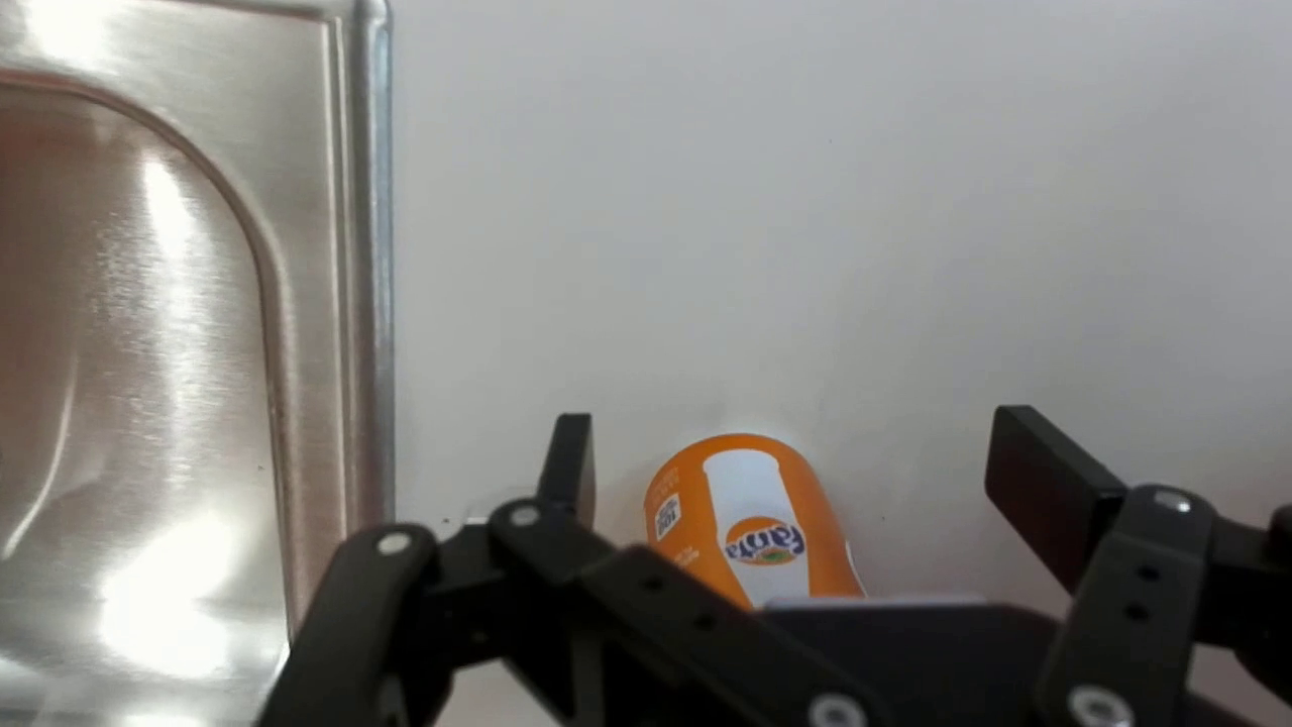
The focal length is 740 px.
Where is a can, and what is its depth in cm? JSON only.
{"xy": [742, 523], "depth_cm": 18.4}
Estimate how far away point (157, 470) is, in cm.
23.0
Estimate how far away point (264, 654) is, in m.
0.260
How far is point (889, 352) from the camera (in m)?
0.218
